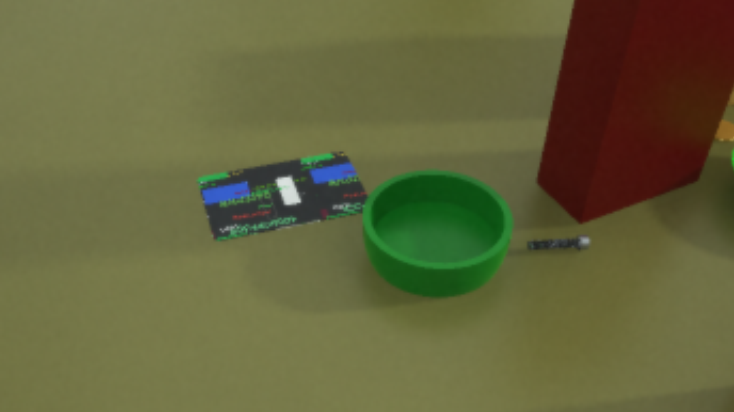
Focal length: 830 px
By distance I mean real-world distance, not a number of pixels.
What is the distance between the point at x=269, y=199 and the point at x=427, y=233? 89 millimetres
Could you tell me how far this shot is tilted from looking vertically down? 50 degrees
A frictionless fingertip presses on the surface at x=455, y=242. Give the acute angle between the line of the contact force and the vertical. 0 degrees
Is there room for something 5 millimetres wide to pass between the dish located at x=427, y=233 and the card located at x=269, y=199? Yes
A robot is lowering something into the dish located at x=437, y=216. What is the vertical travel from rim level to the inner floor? 17 millimetres
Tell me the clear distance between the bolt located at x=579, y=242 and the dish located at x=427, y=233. 11 millimetres
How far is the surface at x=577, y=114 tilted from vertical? 0 degrees
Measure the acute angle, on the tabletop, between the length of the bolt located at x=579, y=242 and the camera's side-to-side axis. 6 degrees
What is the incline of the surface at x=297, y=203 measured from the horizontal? 0 degrees
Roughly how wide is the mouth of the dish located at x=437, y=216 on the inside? 65 millimetres
